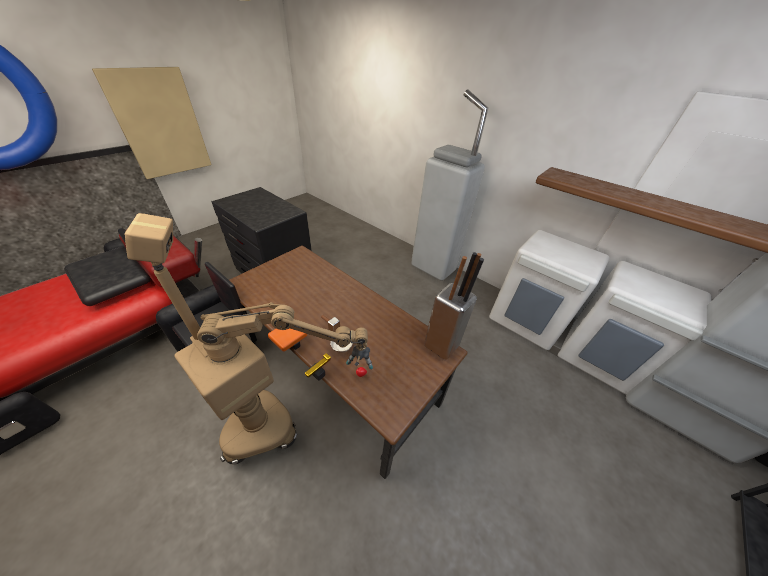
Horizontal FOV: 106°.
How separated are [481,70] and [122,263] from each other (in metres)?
3.807

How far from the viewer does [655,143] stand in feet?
7.295

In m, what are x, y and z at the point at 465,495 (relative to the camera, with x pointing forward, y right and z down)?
(2.051, 0.581, 1.479)

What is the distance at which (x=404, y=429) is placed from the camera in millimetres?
1612

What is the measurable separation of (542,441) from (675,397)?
1.122 meters

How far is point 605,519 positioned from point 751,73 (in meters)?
3.054

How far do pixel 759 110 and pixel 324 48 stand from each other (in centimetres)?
424.5

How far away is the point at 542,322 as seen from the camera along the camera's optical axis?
2.872 metres

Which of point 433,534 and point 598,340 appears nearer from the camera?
point 433,534

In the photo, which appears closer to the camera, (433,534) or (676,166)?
(433,534)

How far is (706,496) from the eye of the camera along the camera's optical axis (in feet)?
6.986

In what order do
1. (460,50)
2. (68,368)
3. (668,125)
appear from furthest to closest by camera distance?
(460,50) > (68,368) > (668,125)

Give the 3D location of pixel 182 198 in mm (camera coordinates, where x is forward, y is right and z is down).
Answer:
(4077, -2855, -1268)

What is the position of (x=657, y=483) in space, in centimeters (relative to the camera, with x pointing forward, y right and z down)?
(217.6, 206.8, 147.8)

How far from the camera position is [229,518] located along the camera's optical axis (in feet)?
6.181

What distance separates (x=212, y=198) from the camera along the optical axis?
4.379 meters

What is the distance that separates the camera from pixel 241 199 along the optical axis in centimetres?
321.0

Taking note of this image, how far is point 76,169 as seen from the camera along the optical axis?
3.150m

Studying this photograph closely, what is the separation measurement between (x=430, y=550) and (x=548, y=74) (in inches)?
145.59

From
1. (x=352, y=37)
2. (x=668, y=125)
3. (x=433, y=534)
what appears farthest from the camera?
(x=352, y=37)

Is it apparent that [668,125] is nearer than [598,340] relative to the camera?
Yes

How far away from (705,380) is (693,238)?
110.4cm

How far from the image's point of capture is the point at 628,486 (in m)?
2.150
